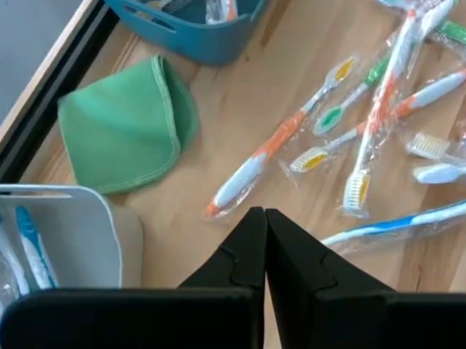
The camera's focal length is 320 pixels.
Question: How far should the jaws open to grab the green cloth? I need it in m.
Answer: 0.113 m

Question: At what distance from the camera does the blue-grey bin appear? I need it in m.
Answer: 0.242 m

Question: How far away does the blue toothbrush @ (x=459, y=209) sit from the point where this was shot? I need it in m.
Answer: 0.253 m

